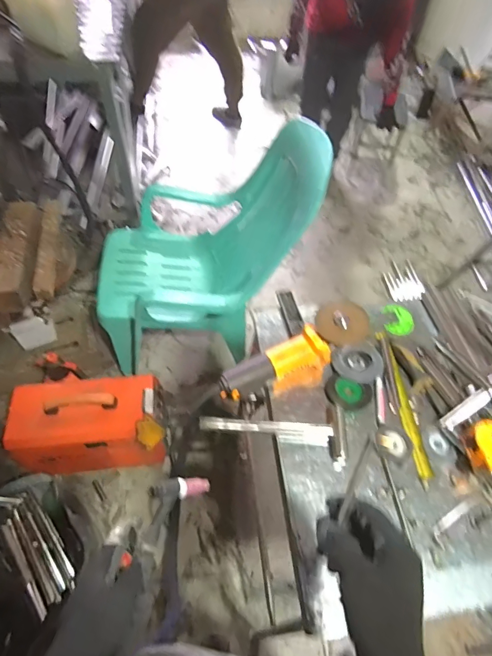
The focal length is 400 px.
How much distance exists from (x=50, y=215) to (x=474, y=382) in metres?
1.40

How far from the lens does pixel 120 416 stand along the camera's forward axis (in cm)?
129.1

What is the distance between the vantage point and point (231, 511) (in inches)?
57.61

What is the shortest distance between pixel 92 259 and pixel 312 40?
1699mm

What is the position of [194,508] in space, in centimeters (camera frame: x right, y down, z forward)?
(-18.3, 63.9, 143.1)

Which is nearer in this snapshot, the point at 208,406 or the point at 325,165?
the point at 325,165

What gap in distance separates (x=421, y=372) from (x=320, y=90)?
2.24 m

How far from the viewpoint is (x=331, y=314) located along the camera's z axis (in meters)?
0.74

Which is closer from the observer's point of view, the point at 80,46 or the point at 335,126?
the point at 80,46

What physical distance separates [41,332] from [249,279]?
92.4 centimetres

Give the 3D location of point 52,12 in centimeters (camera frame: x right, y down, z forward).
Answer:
(-70.4, -114.8, 147.0)

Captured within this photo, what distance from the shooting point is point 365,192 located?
2669 millimetres

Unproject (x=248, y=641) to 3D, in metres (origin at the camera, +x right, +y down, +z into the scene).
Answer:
(0.007, 0.975, 1.257)

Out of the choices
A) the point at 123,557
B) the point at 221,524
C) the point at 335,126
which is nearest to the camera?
the point at 123,557

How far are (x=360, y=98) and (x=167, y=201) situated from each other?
128.0cm

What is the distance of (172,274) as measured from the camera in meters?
1.70

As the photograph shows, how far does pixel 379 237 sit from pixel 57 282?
1886 millimetres

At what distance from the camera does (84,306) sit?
1941 mm

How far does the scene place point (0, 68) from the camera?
1.63 metres

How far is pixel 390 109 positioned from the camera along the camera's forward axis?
2.29 m

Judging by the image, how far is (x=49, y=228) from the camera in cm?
139.9

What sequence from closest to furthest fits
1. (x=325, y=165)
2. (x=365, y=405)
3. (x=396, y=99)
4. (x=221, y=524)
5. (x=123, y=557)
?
(x=123, y=557) → (x=365, y=405) → (x=325, y=165) → (x=221, y=524) → (x=396, y=99)

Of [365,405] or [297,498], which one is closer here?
[297,498]
